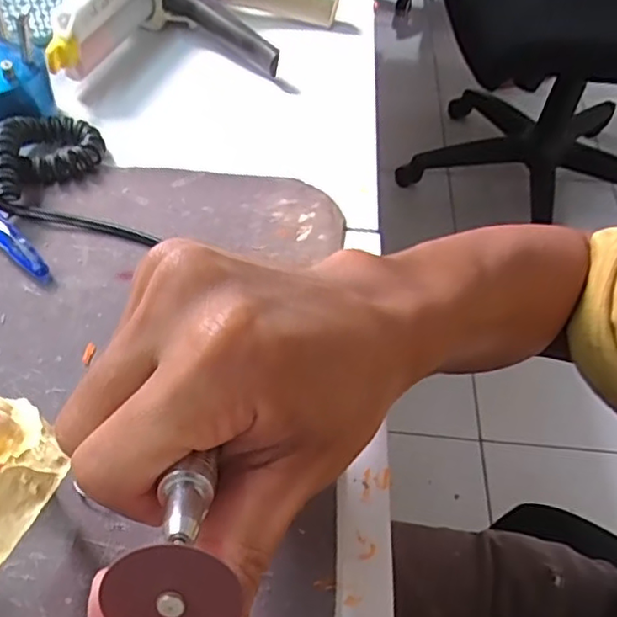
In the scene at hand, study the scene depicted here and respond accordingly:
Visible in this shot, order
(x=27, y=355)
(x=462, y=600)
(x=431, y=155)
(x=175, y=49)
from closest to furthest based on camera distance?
(x=27, y=355)
(x=462, y=600)
(x=175, y=49)
(x=431, y=155)

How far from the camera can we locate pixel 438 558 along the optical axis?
1.391 ft

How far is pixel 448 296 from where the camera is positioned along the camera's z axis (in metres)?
0.236

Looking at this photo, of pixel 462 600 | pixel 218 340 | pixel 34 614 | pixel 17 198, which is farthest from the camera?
pixel 462 600

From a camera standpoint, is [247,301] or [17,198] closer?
[247,301]

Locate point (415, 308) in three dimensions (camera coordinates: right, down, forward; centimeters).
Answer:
(3.5, 0.1, 21.6)

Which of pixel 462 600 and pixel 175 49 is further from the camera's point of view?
pixel 175 49

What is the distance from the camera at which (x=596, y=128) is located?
1.632 m

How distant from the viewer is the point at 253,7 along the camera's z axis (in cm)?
46.9

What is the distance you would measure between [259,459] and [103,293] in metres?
0.167

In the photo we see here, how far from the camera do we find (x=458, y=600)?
1.309ft

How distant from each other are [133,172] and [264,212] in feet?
0.265

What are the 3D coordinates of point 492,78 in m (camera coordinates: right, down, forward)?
(0.337, -0.427, 1.283)

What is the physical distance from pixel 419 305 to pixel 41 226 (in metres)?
0.208

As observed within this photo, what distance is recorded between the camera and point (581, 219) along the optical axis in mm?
1550

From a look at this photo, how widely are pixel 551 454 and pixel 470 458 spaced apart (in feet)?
0.532

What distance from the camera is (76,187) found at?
342 millimetres

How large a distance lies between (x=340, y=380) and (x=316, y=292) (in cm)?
2.7

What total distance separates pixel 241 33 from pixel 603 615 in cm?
45.3

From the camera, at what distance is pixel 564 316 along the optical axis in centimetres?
35.3

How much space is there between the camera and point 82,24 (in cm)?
37.6

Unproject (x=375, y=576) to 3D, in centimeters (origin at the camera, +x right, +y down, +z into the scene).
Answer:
(2.4, 9.7, 21.4)

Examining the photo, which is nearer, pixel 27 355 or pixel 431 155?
pixel 27 355
